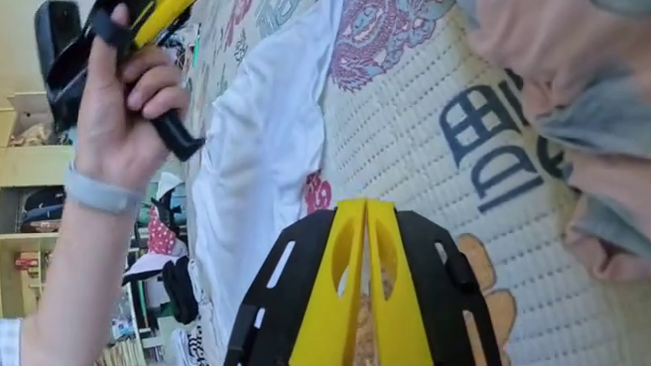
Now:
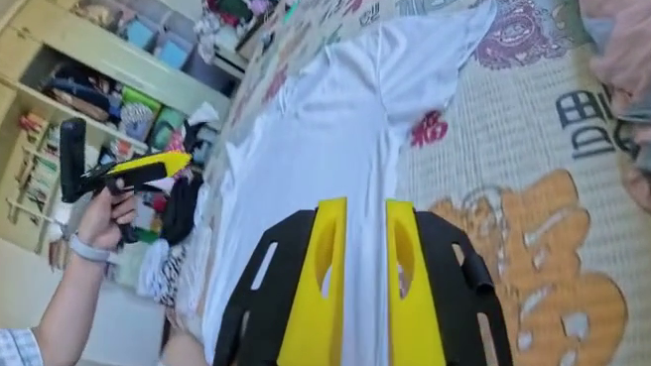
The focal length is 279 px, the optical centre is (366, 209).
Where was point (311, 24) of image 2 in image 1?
[209, 65]
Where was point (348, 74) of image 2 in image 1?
[241, 129]
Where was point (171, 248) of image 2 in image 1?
[188, 329]
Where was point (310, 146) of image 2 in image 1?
[239, 221]
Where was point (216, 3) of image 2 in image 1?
hidden
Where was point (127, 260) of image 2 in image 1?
[166, 340]
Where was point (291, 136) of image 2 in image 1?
[224, 208]
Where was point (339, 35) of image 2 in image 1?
[226, 78]
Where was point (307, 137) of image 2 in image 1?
[234, 210]
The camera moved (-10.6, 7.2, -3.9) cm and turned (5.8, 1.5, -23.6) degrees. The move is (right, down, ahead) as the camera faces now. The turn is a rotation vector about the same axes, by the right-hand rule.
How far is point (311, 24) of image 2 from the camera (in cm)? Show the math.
Match in image 1: (209, 65)
Lens distortion: too large to triangulate
Depth by eye ≈ 70.2 cm
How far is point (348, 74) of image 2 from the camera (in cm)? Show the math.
Match in image 1: (241, 129)
Lens distortion: too large to triangulate
Depth by eye ≈ 40.9 cm
